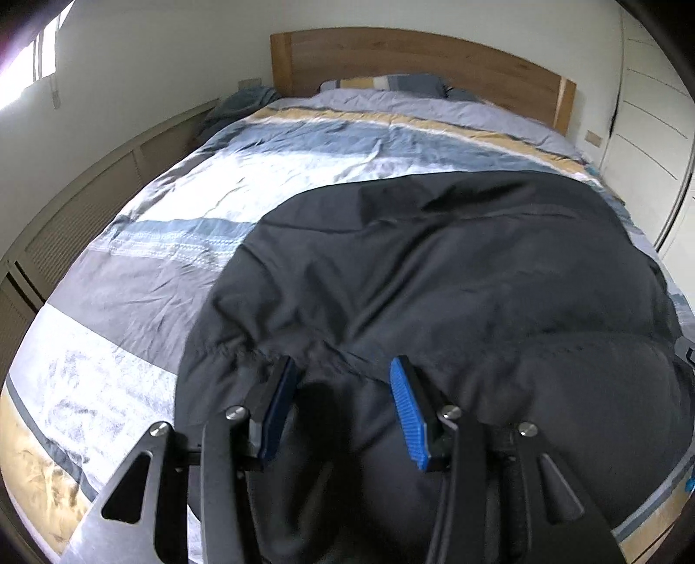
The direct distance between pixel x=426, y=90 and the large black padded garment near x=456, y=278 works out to 139.9 centimeters.
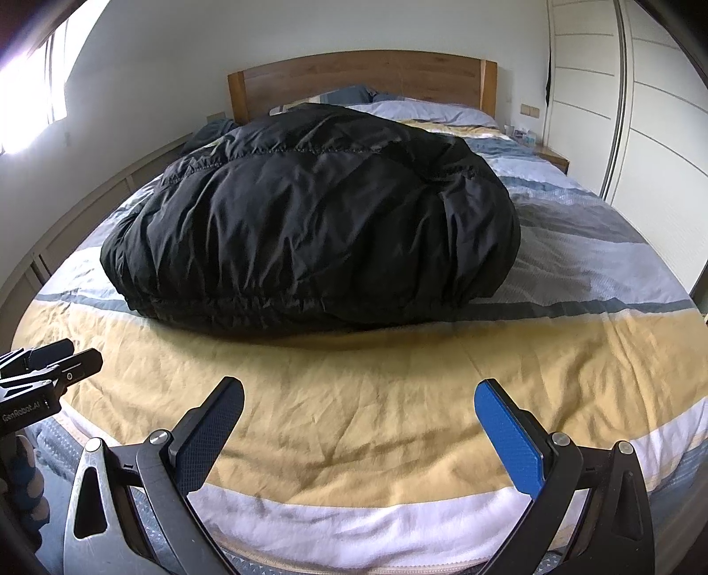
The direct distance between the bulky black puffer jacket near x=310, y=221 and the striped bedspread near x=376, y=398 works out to 15.2 centimeters.
